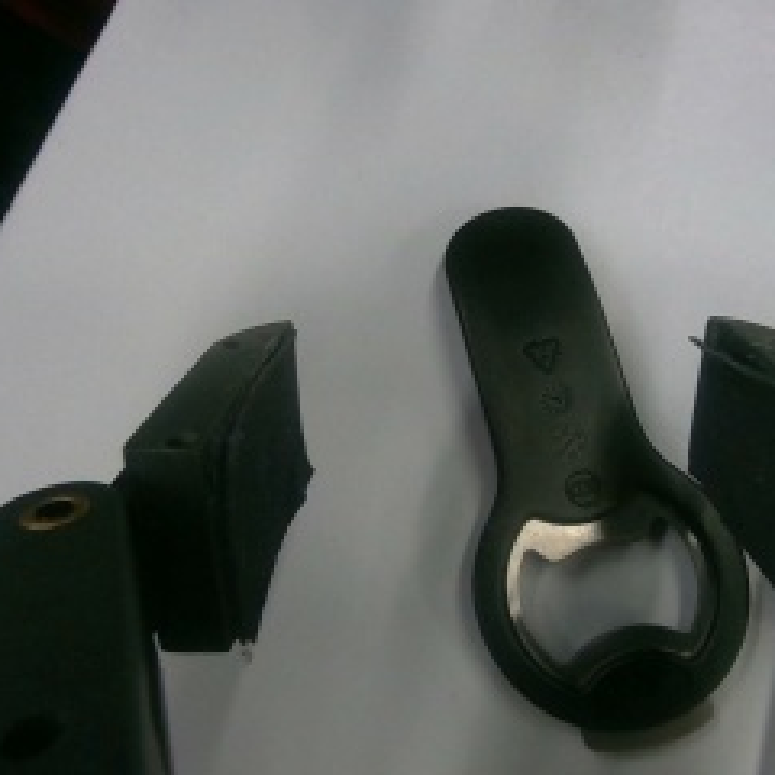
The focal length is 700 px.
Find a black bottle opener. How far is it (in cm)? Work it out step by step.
Location: (589, 489)
Edge pixels: (452, 294), (676, 716)
Size in the image = √((676 − 452)² + (716 − 294)²) = 478 px
Real size ≈ 8.1 cm
Distance = focal length × real size / size in the image = 700 × 8.1 / 478 = 11.9 cm
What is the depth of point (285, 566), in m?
0.129
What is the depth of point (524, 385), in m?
0.125
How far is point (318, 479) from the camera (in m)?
0.134
